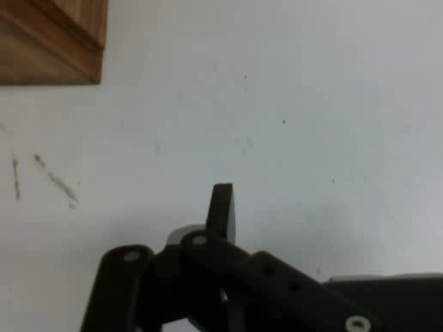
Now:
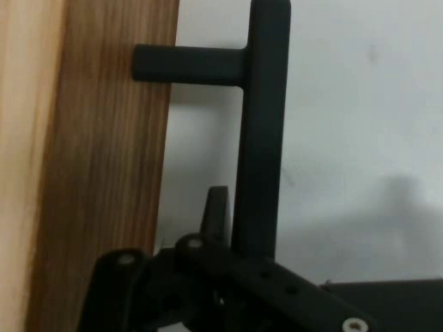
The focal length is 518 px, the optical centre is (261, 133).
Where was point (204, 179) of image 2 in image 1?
out of view
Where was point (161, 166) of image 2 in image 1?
out of view
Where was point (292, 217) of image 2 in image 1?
out of view
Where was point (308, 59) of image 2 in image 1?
out of view
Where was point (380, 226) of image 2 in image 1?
out of view
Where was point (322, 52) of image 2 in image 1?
out of view
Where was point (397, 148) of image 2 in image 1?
out of view
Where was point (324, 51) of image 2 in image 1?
out of view
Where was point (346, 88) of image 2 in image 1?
out of view
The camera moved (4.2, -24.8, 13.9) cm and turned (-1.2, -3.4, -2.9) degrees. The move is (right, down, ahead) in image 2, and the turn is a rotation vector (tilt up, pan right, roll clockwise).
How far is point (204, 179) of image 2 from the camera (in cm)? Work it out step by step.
In image 1: out of view, so can't triangulate
Depth ~ 23.4 cm
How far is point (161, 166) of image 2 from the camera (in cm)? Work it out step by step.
In image 1: out of view, so can't triangulate
Depth ~ 23.6 cm
